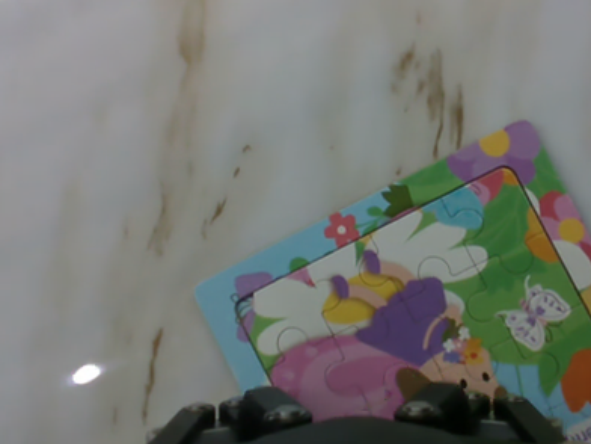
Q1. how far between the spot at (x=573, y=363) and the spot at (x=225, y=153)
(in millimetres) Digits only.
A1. 158

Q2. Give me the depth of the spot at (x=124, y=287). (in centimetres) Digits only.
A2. 28

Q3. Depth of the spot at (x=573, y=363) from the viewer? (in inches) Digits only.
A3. 10

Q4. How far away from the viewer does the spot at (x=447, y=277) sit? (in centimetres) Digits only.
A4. 26

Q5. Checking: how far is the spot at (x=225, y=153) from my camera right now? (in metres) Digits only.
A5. 0.28

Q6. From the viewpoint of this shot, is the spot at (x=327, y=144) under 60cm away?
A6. yep

